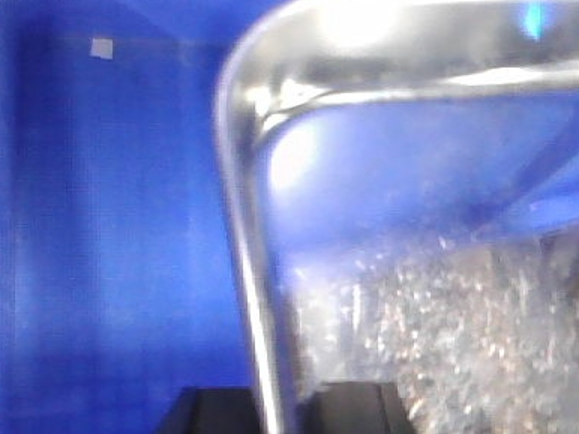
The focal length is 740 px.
how far away is the spot at 126,210 from the camera in this shot
(A) 620 millimeters
(B) 984 millimeters
Answer: A
Where along the depth axis is the spot at 128,290, counting from the camera?
(A) 597 millimeters
(B) 302 millimeters
Answer: A
What's the depth of the spot at 450,301 in this frame?
(A) 123 millimeters
(B) 84 millimeters
(C) 182 millimeters
(D) 57 millimeters
Answer: C
Camera-to-spot at 407,201 range?
(A) 1431 millimeters
(B) 350 millimeters
(C) 707 millimeters
(D) 173 millimeters
Answer: D
How far is the spot at 450,301 from the spot at 503,419?
(A) 30 millimeters
(B) 54 millimeters
Answer: A
From the camera, how far is the spot at 152,135?
(A) 645 millimeters
(B) 993 millimeters
(C) 1529 millimeters
Answer: A
Let me know the depth of the spot at 480,128.
(A) 278 millimeters
(B) 156 millimeters
Answer: B
